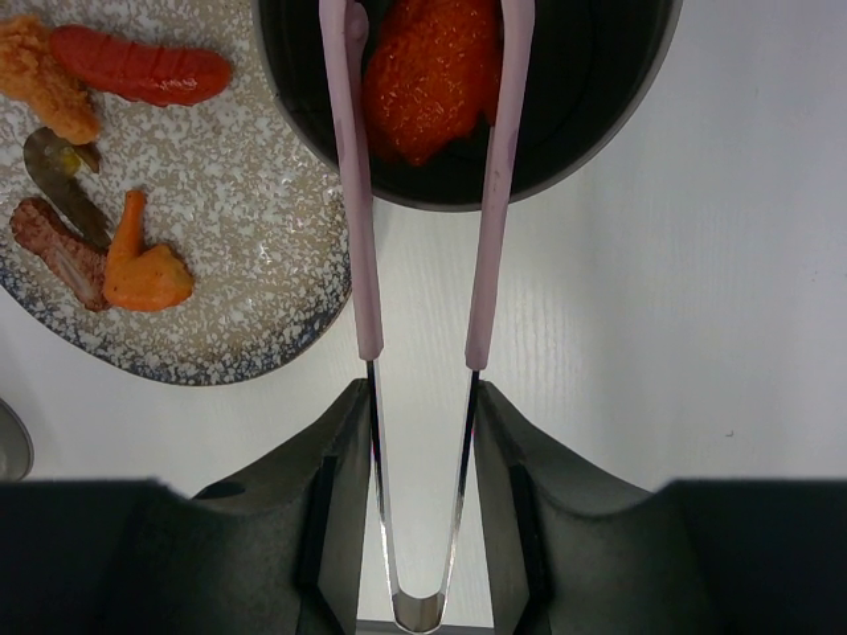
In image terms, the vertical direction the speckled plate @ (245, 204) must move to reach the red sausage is up.
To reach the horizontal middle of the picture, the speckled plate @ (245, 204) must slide right.
